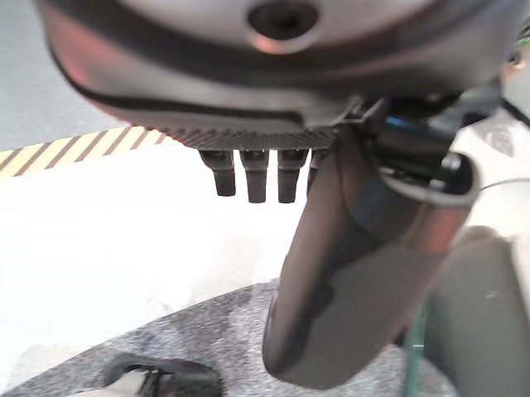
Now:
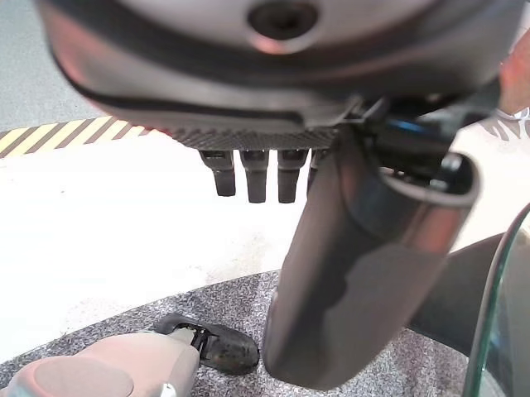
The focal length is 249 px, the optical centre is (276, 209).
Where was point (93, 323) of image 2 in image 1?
[34, 376]
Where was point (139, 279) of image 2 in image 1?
[83, 321]
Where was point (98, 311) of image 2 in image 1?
[38, 361]
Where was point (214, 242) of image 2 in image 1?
[166, 269]
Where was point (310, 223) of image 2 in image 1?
on the gripper
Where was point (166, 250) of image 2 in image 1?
[112, 284]
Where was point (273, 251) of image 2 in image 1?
[232, 269]
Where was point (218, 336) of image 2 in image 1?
[172, 373]
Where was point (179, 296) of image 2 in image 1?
[129, 334]
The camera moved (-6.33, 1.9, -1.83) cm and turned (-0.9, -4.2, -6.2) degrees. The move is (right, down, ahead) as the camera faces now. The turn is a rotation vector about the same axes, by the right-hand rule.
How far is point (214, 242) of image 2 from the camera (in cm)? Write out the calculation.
In image 1: (166, 269)
Lens distortion: small
Without the rotation = (166, 269) rotated by (0.9, 4.2, 6.2) degrees = (182, 252)
Disparity in x = 182 − 214 = -32 px
Pixels from centre = 182 − 276 = -94 px
Depth = (focal length × move right − pixels from centre × move ahead) / disparity = (249 × (-6.33) − (-94) × (-1.83)) / (-32) = (-1576.17 − 172.02) / (-32) = -1748.19 / (-32) = 54.6 cm
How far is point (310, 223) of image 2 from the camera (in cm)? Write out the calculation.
In image 1: it moves with the camera, so can't triangulate
Estimated depth ≈ 6.6 cm
